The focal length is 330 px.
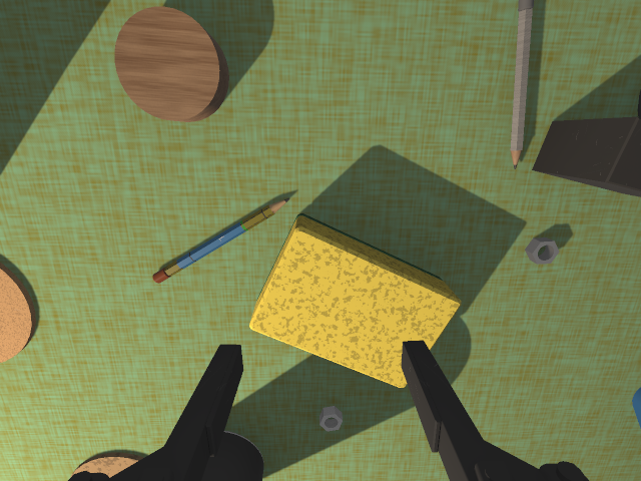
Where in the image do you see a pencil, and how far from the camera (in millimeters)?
(217,242), 215 millimeters

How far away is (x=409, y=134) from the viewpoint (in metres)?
0.205

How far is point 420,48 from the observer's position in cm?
19.1

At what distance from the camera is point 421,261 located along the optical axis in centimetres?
23.1

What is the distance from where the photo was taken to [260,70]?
0.629 feet

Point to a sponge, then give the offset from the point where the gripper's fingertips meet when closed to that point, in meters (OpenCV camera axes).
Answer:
[351, 301], offset (0.018, -0.005, 0.079)

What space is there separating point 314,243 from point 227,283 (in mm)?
81

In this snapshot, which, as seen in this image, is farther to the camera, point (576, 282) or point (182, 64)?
point (576, 282)

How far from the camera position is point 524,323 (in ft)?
0.819

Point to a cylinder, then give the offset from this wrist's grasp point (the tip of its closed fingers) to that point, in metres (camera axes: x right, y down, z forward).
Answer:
(170, 65), offset (-0.077, -0.131, 0.050)

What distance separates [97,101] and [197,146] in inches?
2.38

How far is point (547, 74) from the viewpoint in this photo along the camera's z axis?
0.197 meters

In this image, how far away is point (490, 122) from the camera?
0.671 feet

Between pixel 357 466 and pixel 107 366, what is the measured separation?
22.0cm

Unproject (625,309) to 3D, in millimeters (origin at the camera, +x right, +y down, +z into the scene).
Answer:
(228, 51, 249)

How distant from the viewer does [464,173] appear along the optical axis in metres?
0.214

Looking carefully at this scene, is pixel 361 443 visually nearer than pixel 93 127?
No

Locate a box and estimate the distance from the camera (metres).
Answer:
[595, 153], 0.169 metres

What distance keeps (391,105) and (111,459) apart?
344 mm

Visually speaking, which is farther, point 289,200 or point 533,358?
point 533,358

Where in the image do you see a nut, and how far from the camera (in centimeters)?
(331, 422), 26.9 centimeters

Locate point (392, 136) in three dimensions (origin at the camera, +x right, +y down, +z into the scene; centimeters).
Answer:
(4.4, -6.4, 20.5)
